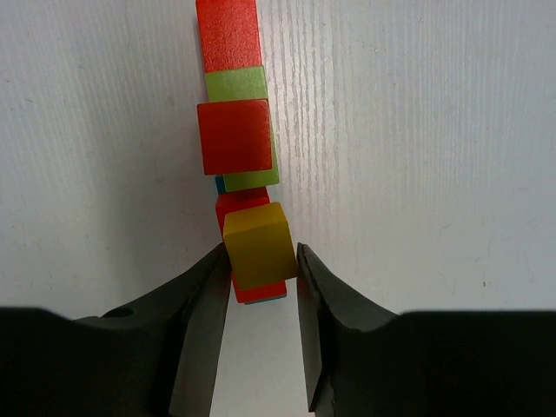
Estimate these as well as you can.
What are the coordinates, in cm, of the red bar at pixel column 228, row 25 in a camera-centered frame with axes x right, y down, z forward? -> (-2.1, -7.9, 14.2)
